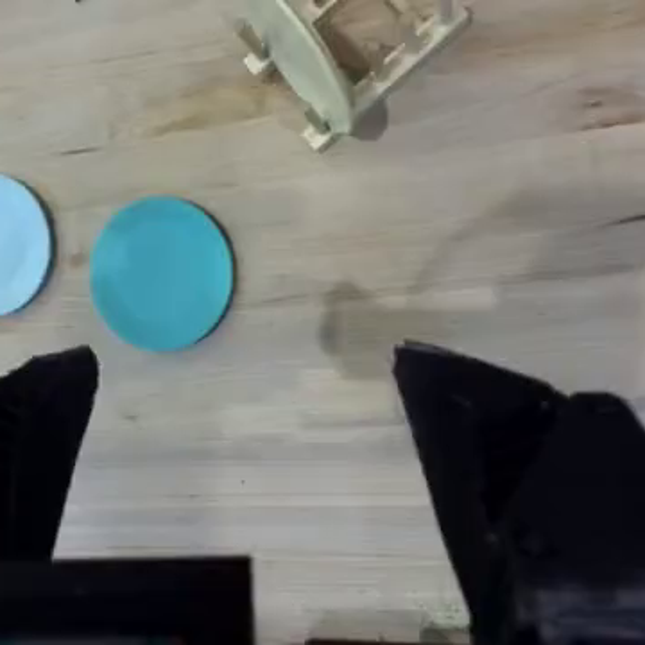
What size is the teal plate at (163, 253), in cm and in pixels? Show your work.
Physical size ≈ 11.4 cm
Edges: (163, 197), (163, 350)
Size in the image = 350 - 197 = 153 px
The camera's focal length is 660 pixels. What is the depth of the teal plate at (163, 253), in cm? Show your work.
Depth = focal length · physical size / size in the image = 660 · 11.4 / 153 = 49.2 cm
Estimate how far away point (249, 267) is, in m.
0.477
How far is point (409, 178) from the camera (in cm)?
44.3
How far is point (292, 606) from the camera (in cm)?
48.2
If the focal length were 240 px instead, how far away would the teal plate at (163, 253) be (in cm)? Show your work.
Depth = focal length · physical size / size in the image = 240 · 11.4 / 153 = 17.9 cm
